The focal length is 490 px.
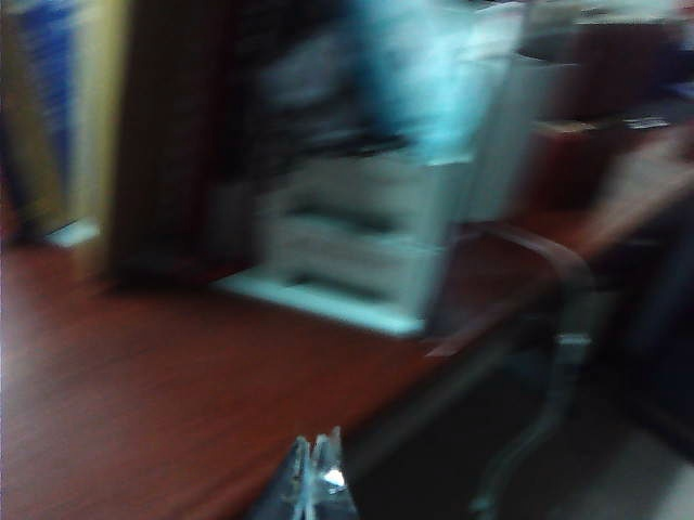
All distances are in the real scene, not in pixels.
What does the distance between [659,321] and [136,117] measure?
4.734ft

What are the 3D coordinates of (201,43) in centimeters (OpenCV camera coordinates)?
(-9.4, -13.3, 30.7)

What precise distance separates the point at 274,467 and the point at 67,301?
7.89 inches

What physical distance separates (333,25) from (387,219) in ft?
0.395

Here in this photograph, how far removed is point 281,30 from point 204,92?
0.225 ft

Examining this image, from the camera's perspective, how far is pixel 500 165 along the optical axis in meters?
0.285

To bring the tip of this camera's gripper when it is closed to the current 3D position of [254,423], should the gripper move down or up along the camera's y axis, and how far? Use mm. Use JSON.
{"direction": "down", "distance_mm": 58}

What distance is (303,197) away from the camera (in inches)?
13.18

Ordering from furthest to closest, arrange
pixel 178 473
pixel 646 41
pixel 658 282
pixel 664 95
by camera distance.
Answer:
pixel 658 282, pixel 664 95, pixel 646 41, pixel 178 473

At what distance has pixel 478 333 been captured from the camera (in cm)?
36.9

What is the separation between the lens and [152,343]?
328 mm

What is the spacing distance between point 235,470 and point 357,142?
7.63 inches

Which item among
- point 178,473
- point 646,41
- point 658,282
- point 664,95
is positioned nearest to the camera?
point 178,473

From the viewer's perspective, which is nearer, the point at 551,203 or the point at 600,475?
the point at 551,203

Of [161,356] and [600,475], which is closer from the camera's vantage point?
[161,356]

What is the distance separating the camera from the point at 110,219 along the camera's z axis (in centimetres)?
33.0

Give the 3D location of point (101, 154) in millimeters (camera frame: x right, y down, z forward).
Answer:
(-150, -62, 295)

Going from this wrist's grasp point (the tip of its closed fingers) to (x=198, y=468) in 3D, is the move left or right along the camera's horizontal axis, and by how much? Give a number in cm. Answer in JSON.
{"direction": "left", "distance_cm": 7.2}

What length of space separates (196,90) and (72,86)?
0.115 metres

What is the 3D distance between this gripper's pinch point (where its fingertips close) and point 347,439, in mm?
204

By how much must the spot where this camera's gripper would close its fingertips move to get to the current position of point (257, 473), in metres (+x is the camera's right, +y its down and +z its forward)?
(-0.042, 0.077, 0.165)

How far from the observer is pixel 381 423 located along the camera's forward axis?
0.306 metres

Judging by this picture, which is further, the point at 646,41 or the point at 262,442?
the point at 646,41

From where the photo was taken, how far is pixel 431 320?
374mm

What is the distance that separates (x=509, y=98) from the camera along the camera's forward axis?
258 millimetres

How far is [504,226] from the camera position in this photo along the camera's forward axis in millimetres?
505

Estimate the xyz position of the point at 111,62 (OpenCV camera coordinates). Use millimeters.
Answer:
(-127, -103, 261)
